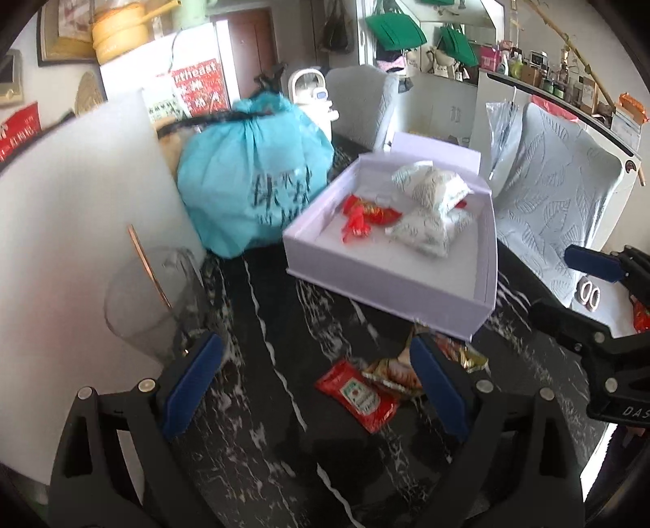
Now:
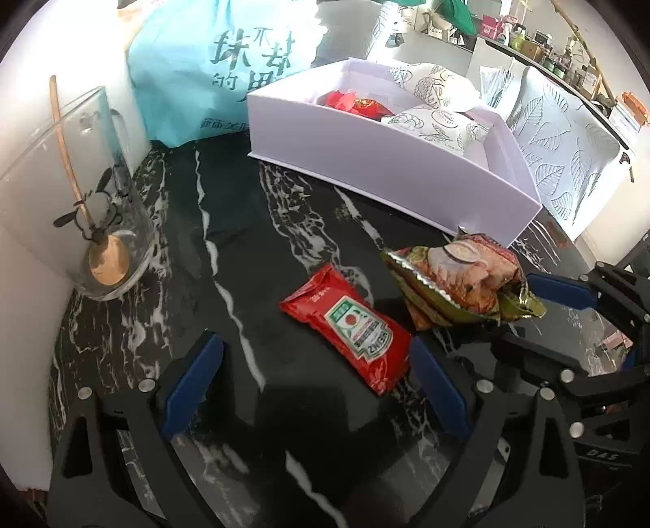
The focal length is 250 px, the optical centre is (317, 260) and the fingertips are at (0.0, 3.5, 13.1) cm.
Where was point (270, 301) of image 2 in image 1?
[309, 381]
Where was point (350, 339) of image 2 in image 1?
[354, 403]
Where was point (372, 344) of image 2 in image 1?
[367, 406]
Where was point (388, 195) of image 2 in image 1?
[386, 305]
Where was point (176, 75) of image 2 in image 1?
[225, 215]
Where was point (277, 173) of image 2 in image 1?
[309, 287]
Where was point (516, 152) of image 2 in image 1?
[492, 245]
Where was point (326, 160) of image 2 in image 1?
[341, 282]
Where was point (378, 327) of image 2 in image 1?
[371, 396]
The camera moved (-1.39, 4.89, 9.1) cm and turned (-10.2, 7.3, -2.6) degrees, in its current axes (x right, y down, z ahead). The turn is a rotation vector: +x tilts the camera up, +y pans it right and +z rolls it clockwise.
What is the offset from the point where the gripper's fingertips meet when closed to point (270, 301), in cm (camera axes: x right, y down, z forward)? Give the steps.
Match in image 1: (309, 381)
Lens distortion: too large to triangulate
Depth ≈ 13.1 cm
Right of the camera = (x − centre x) × depth / focal length = (270 − 317) × 13.1 / 250 = -2.5 cm
Down from the camera = (y − centre y) × depth / focal length = (301 − 260) × 13.1 / 250 = 2.1 cm
From the fingertips = (right, down, depth) − fingertips = (-2.5, 2.1, 13.1) − (0.0, 3.5, 13.1) = (-2.5, -1.4, 0.0) cm
Would the fingertips close on that exact spot? maybe
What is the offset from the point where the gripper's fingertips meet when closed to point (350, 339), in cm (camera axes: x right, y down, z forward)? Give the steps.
Match in image 1: (354, 403)
Lens distortion: too large to triangulate
Depth ≈ 11.5 cm
Right of the camera ≈ 1.6 cm
Down from the camera ≈ 3.8 cm
From the fingertips = (right, down, depth) − fingertips = (1.6, 3.8, 11.5) − (0.0, 3.5, 13.1) = (1.6, 0.3, -1.6) cm
Would the fingertips close on that exact spot? yes
